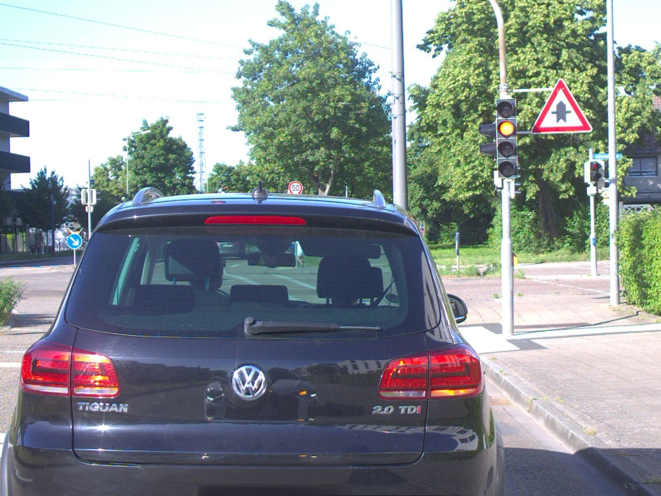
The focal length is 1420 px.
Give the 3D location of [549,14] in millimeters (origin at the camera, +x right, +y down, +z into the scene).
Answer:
(7593, -8041, 49015)

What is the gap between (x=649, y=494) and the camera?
26.0ft

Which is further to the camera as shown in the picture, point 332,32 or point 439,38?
point 332,32

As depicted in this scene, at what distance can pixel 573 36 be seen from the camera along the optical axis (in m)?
49.4

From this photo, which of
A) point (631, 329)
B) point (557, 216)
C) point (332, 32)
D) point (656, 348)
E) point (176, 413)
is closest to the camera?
point (176, 413)

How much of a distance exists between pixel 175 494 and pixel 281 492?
1.54 ft

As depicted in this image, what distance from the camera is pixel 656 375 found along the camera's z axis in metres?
13.6

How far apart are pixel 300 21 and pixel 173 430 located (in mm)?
64456

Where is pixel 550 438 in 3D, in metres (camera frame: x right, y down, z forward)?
(1.68, 1.45, 10.82)

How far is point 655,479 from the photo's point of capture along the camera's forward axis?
27.0 ft

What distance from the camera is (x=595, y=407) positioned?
11.5 meters

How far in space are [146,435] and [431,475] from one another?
952mm

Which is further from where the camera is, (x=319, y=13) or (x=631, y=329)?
(x=319, y=13)

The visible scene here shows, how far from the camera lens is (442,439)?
467cm

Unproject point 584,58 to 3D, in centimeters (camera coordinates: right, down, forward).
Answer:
(888, -656, 4929)

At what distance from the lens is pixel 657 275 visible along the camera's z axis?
2122cm

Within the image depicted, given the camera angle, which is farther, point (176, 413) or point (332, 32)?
point (332, 32)

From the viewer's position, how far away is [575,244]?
51724 millimetres

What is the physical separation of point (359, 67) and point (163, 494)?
206 feet

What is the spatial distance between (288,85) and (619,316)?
47745 millimetres

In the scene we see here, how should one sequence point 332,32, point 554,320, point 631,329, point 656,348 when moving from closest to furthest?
point 656,348, point 631,329, point 554,320, point 332,32

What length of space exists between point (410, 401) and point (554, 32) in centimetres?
4602

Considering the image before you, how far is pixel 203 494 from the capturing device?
187 inches
